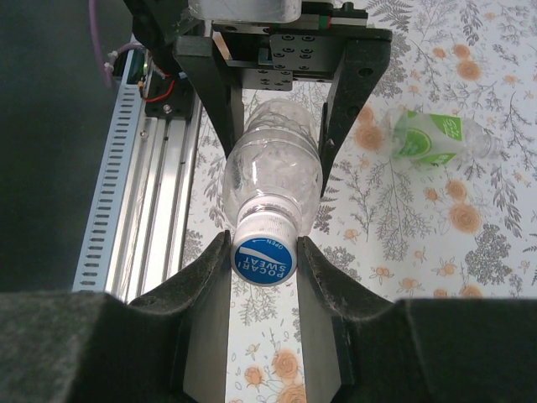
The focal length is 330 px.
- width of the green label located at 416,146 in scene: 32mm
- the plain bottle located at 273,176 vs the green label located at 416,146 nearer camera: the plain bottle
